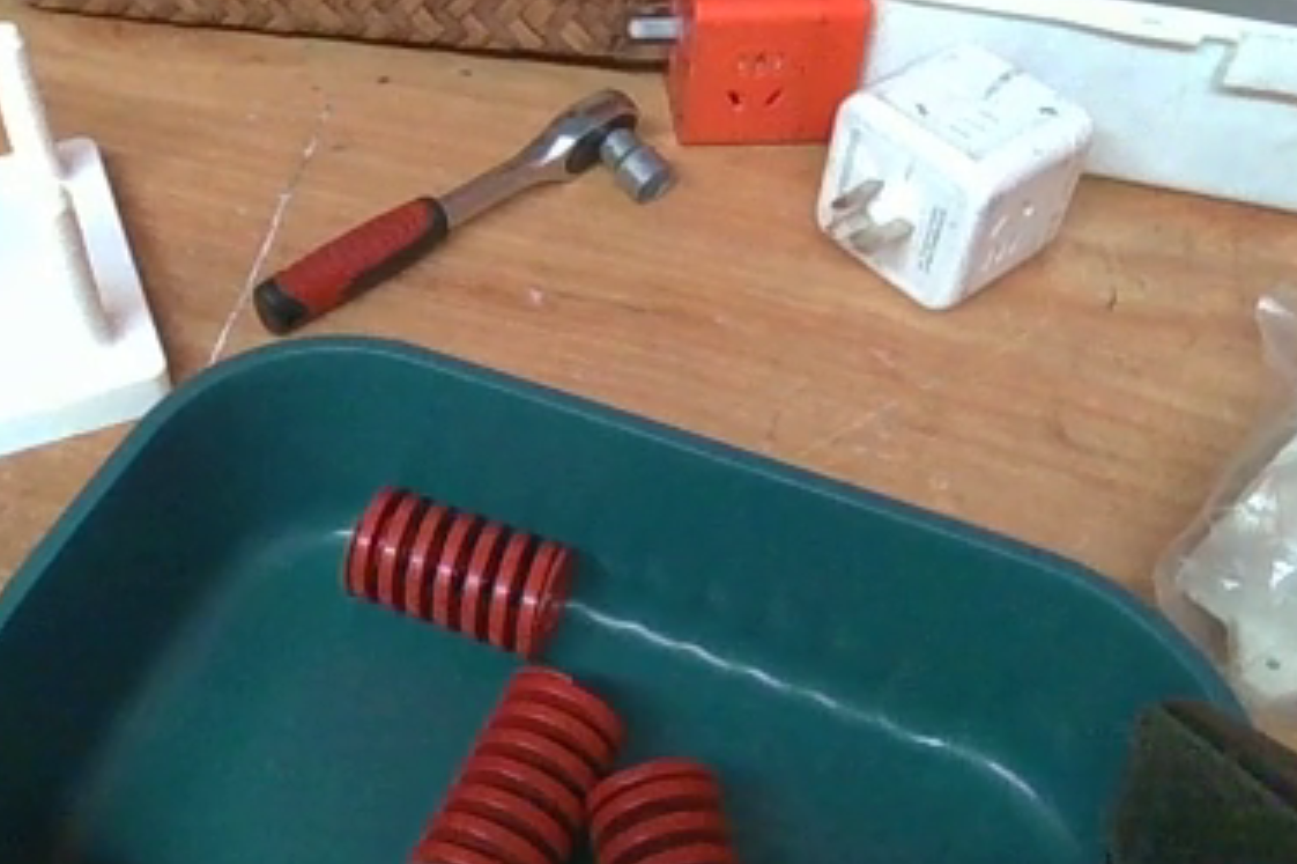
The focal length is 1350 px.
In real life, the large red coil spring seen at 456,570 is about 0.054 m long.
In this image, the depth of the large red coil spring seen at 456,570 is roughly 0.326 m.
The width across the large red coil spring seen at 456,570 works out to 0.027 m.
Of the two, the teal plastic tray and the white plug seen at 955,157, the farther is the white plug.
